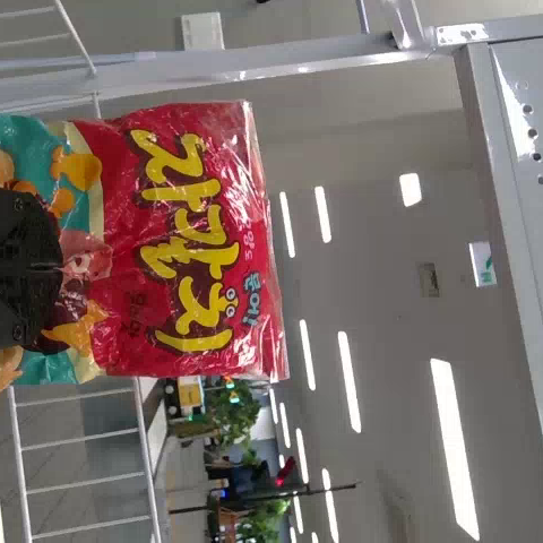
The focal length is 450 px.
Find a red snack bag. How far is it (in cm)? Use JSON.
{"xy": [187, 300], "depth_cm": 21.8}
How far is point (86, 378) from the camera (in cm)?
22.4
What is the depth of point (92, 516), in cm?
95.8
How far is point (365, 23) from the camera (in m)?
1.139
